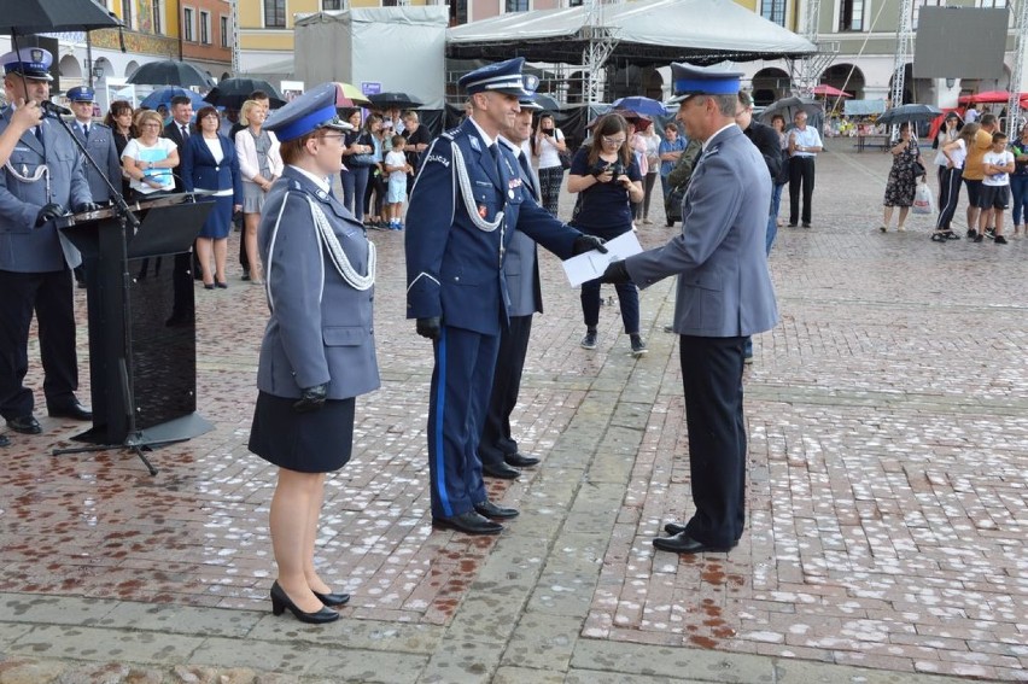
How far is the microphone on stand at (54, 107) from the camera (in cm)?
570.3
